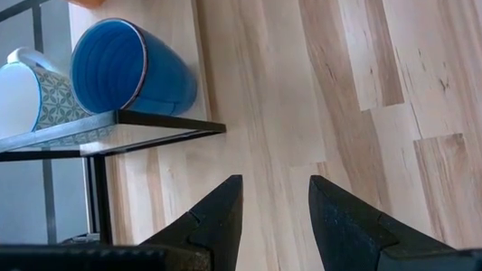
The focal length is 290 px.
**If a robot mixed up left and right and fetched what it thought was the right one of the mid-table mug at 31,104 and the plain blue mug at 131,76 in this image, which would it bring, the mid-table mug at 31,104 or the plain blue mug at 131,76?**
The mid-table mug

**In a selfie-style mirrored version of this photo, is the plain blue mug at 131,76 on the right side?**
Yes

**Discarding the one that sits lower in the picture, which of the handle at 27,55 or the mid-table mug at 31,104 is kept?**
The handle

